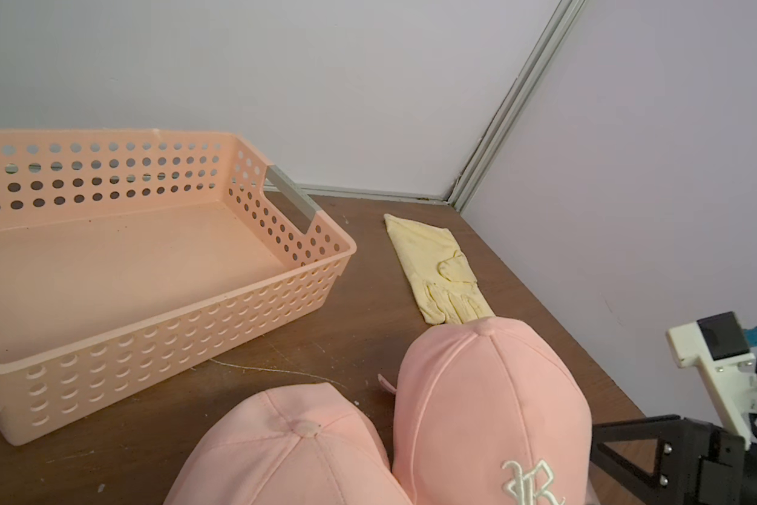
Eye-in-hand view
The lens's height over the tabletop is 0.303m.
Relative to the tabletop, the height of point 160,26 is 0.151m.
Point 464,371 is 0.139m above the tabletop.
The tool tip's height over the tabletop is 0.214m.
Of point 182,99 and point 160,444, point 182,99 is higher.
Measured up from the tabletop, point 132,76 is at 0.098m.
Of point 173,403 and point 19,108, point 19,108 is higher.
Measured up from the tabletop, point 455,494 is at 0.093m.
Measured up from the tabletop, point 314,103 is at 0.115m.
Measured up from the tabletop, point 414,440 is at 0.094m.
